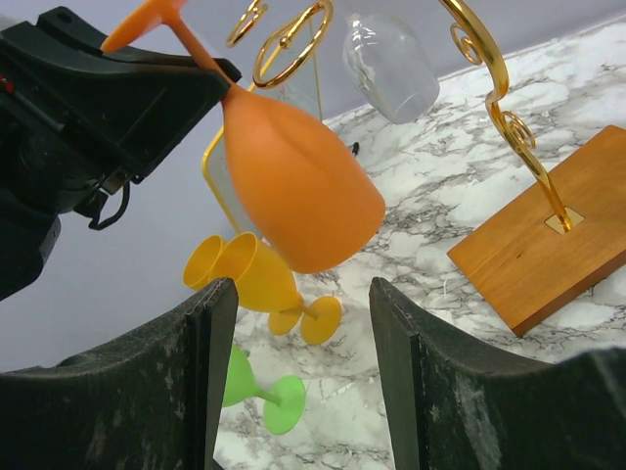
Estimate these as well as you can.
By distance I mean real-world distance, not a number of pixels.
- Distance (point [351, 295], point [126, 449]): 472 mm
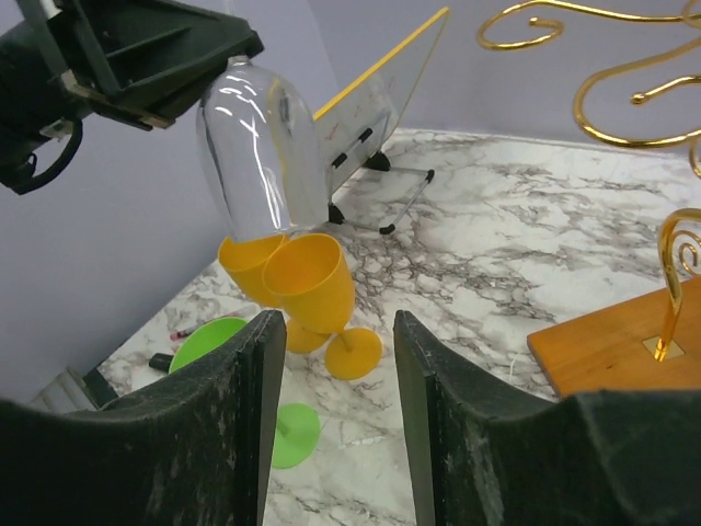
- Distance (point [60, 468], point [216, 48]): 244 mm
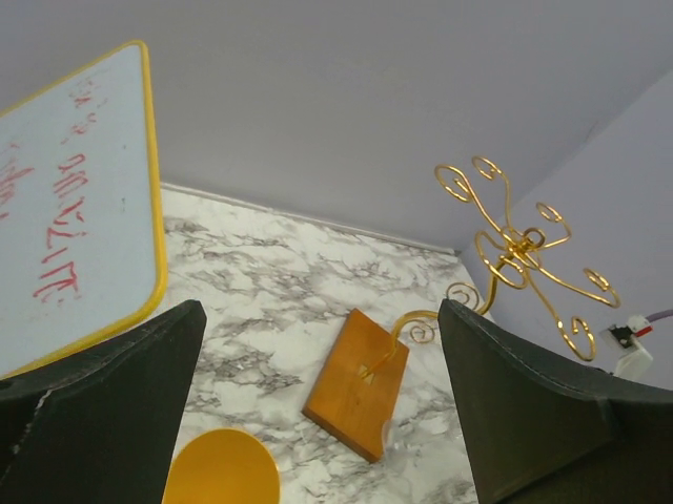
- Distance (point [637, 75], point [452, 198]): 399 mm
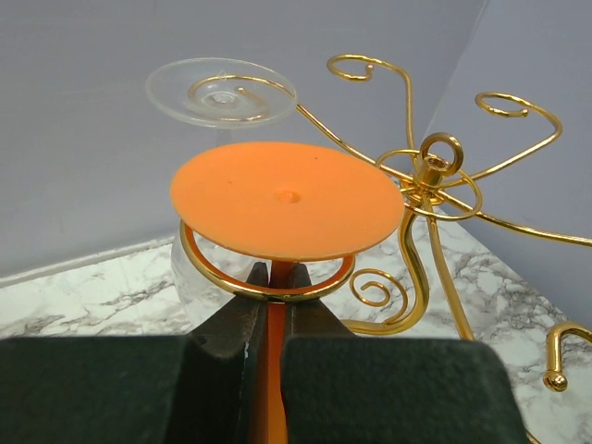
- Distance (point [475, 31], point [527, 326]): 497 mm
